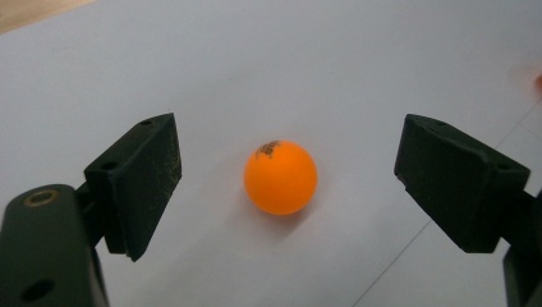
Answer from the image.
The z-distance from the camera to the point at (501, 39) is 25 cm.
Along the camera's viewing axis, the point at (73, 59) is 20 cm out.
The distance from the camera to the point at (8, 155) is 16 cm.
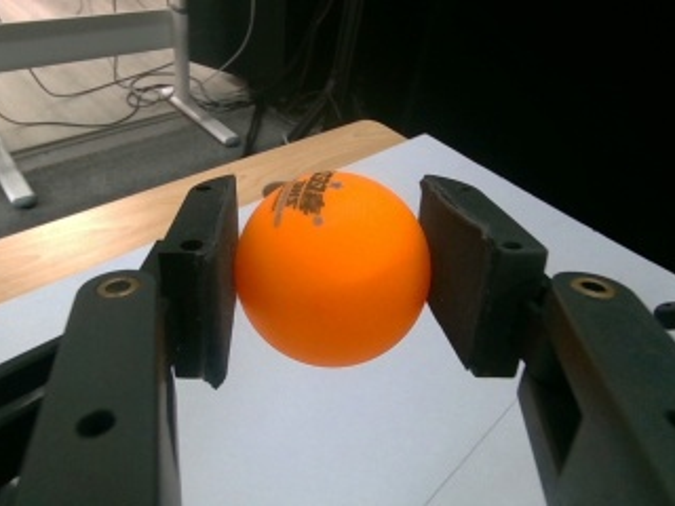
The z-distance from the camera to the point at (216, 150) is 181 cm.
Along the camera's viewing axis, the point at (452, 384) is 36 cm out.
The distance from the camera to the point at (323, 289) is 9 cm.
